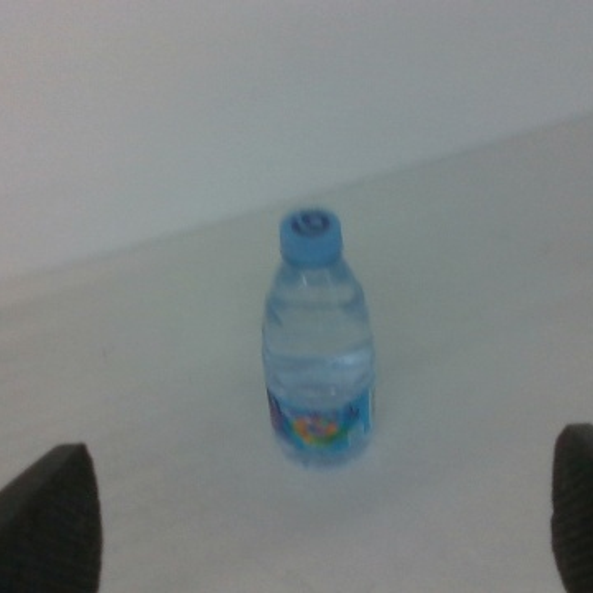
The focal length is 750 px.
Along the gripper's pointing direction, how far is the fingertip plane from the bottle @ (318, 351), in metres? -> 0.276 m more.
